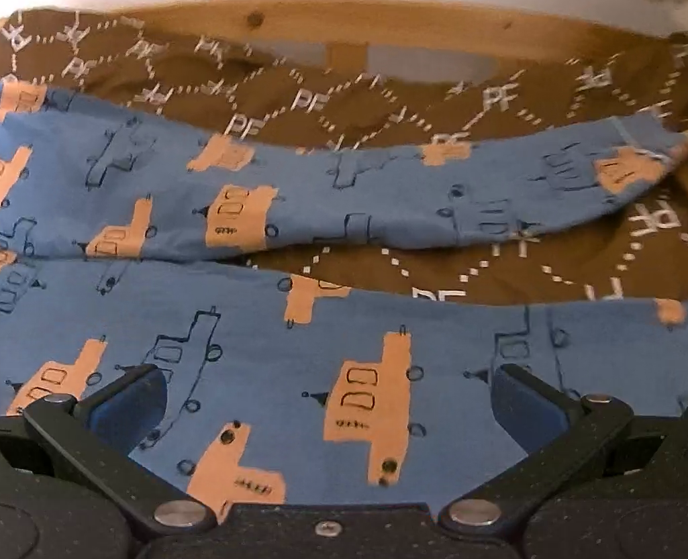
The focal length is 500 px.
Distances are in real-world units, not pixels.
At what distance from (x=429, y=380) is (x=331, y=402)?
0.052m

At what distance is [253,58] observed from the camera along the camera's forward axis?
51.0 cm

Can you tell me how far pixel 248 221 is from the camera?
31.6 cm

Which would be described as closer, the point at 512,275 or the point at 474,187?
the point at 512,275

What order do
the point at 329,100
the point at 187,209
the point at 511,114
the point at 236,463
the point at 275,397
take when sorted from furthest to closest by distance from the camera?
the point at 329,100, the point at 511,114, the point at 187,209, the point at 275,397, the point at 236,463

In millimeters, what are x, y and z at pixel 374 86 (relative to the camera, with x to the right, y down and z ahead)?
(33, -202, 497)

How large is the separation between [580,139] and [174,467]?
0.363 meters

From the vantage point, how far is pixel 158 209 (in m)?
0.339

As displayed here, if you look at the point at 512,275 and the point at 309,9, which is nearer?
the point at 512,275

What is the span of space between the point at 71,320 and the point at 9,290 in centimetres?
6.5

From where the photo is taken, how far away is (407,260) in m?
0.306

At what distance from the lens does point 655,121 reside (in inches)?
13.35

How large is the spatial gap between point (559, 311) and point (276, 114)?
337mm

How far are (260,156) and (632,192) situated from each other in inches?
11.38

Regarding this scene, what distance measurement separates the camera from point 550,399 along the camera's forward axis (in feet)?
0.325

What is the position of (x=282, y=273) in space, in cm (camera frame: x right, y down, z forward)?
(-3.8, -0.4, 30.6)

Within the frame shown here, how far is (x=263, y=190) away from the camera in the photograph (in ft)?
1.131

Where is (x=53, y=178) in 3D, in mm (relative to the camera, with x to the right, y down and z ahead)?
(-235, -79, 350)

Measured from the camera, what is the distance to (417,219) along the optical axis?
0.307 meters

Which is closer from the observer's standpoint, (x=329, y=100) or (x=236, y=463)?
(x=236, y=463)

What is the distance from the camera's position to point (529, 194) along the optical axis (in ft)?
1.038

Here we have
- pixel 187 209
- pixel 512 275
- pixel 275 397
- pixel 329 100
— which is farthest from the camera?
pixel 329 100

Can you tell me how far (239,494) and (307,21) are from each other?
49.5 centimetres
